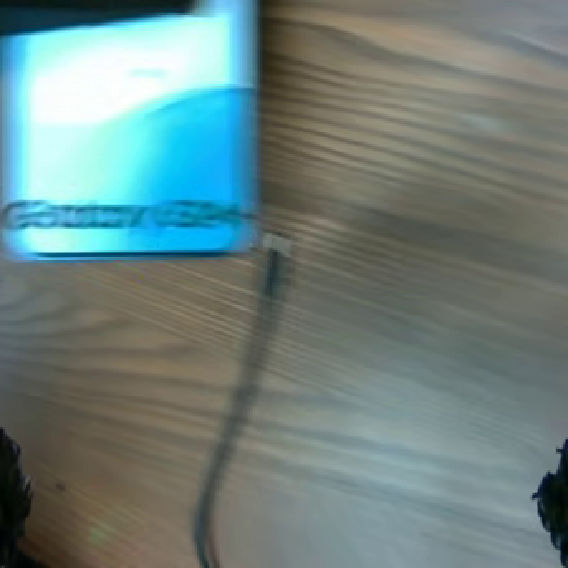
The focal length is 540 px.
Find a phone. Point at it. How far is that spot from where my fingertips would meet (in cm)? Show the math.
Where the fingertips would meet: pixel (297, 465), depth ≈ 9.5 cm
Phone: pixel (128, 139), depth ≈ 17.4 cm
Forward = object depth - fingertip depth = 17.4 - 9.5 = 7.9 cm
Right of the fingertips ≈ -5.5 cm
Down from the fingertips ≈ -7.6 cm
Straight-line distance = √(forward² + right² + down²) = √(7.9² + (-5.5)² + (-7.6)²) = 12.3 cm
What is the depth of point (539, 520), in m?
0.225
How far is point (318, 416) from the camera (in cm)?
25.7
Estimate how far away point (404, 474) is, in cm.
24.6
